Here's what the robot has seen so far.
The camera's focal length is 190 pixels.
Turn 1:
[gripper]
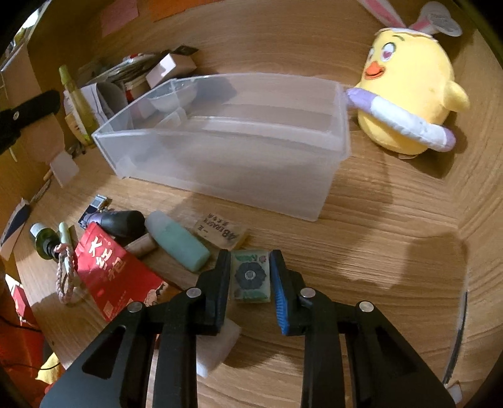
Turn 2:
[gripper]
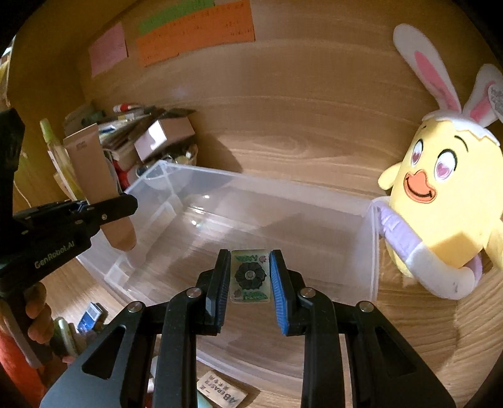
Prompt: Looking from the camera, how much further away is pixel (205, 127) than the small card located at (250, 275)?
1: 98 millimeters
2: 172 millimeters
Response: 2

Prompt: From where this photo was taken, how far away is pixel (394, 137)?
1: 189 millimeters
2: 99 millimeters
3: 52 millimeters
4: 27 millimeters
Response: 1

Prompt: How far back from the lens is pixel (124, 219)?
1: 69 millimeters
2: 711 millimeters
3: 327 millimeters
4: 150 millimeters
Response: 4

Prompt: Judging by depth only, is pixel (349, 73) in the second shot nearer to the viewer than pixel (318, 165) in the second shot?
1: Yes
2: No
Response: 1

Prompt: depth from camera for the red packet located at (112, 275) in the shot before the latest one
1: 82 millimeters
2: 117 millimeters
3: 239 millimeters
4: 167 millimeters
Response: 2

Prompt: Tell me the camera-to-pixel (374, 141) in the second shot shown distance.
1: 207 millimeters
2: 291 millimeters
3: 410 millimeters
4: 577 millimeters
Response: 1

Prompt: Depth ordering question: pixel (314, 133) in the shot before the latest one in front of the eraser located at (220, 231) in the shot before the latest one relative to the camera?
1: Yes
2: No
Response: 2

